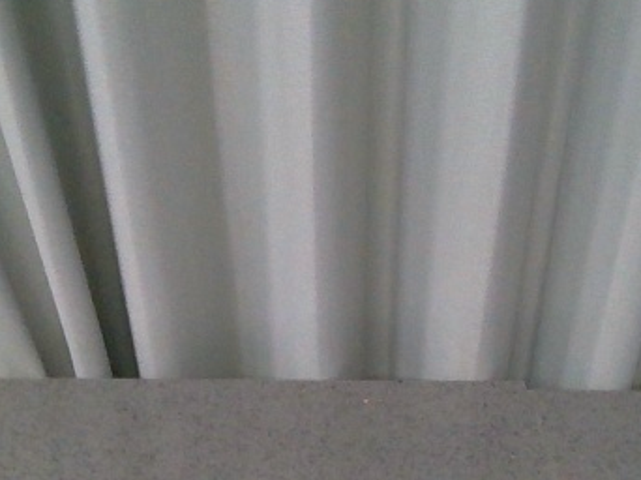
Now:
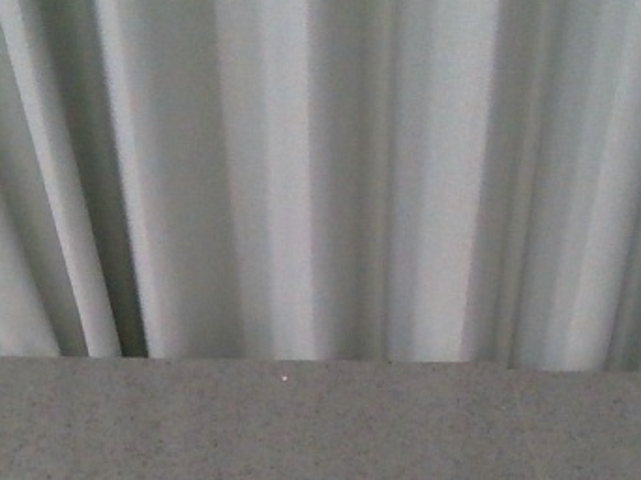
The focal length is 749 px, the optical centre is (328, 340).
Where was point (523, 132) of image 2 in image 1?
[546, 135]
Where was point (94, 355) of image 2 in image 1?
[82, 376]
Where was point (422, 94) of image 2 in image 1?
[436, 95]
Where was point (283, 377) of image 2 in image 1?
[286, 401]
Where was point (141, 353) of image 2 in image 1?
[132, 374]
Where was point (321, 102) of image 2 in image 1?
[326, 105]
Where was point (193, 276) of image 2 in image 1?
[187, 292]
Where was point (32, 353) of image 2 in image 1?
[15, 375]
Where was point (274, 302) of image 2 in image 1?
[275, 318]
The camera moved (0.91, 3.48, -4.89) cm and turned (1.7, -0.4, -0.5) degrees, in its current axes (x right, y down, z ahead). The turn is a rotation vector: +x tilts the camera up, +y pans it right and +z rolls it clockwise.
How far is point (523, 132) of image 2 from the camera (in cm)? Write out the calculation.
In image 1: (546, 135)
Lens distortion: small
Corrected for the turn = (546, 135) rotated by (-1.7, 0.4, 0.5) degrees = (552, 160)
Disparity in x = 552 − 523 = 29 px
Pixels from centre = 552 − 328 = 224 px
Depth = (focal length × move right − pixels from centre × move ahead) ÷ disparity = (749 × 0.91 − 224 × (-4.89)) ÷ 29 = (681.59 − (-1095.36)) ÷ 29 = 1776.95 ÷ 29 = 61.3 cm
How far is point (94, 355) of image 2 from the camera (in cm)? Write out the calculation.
In image 1: (82, 376)
Lens distortion: small
Corrected for the turn = (82, 376) rotated by (-1.7, 0.4, 0.5) degrees = (87, 396)
Disparity in y = 396 − 355 = 41 px
Pixels from centre = 396 − 340 = 56 px
Depth = (focal length × move down − pixels from centre × move ahead) ÷ disparity = (749 × 3.48 − 56 × (-4.89)) ÷ 41 = (2606.52 − (-273.84)) ÷ 41 = 2880.36 ÷ 41 = 70.3 cm
